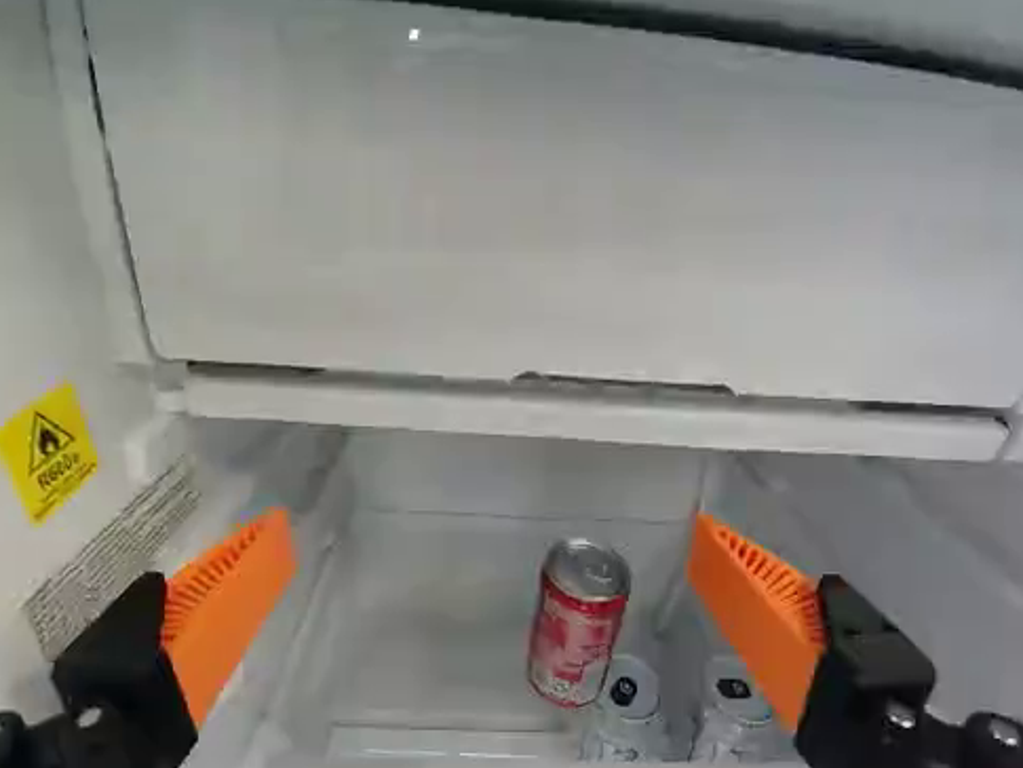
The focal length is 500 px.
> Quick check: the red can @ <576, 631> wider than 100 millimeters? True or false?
False
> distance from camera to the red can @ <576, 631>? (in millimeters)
312 millimeters
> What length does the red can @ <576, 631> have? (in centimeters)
11.4 centimeters
